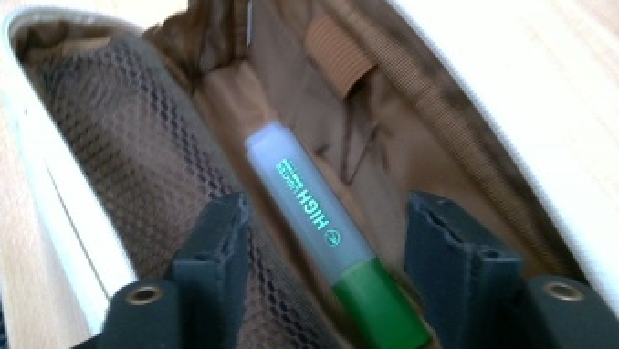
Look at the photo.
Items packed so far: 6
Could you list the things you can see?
I can see a highlighter with a green cap, an open pouch with a brown lining and a mesh pocket, two dark gripper fingers and a light wood-look surface.
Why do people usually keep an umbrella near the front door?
So it's easy to grab on the way out when it's raining.
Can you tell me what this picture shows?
A green-capped highlighter lies inside an open pouch with a brown lining, with dark gripper fingers reaching in from the bottom edge.
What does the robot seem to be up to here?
It seems to be picking up a highlighter from a pouch or putting one into it.
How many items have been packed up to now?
6 items
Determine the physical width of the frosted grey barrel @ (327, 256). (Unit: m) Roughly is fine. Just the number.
0.02
